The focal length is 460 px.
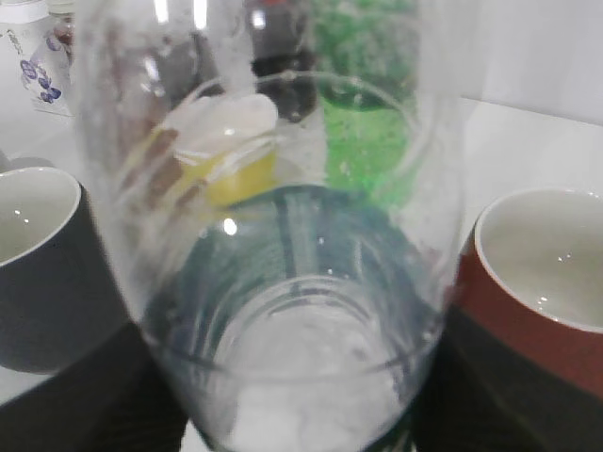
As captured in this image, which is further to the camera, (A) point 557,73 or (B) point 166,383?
(A) point 557,73

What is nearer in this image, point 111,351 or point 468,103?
point 111,351

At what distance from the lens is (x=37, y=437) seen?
57mm

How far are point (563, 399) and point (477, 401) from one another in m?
0.012

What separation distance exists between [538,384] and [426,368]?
0.067 feet

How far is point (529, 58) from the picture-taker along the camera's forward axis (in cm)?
40.8

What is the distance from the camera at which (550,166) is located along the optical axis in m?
0.377

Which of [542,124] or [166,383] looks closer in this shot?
[166,383]

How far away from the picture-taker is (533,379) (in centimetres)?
7.2

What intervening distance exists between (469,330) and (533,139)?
0.368 metres

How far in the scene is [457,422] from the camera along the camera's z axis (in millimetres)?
70

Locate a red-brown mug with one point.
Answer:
(538, 273)

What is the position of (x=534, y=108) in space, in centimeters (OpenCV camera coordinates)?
(21.6, -9.4, 43.5)

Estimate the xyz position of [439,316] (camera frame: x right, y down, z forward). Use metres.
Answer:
(0.027, 0.022, 0.093)

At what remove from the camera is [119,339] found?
86 millimetres

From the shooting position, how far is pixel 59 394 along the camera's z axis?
6.9cm

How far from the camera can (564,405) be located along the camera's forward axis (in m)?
0.064
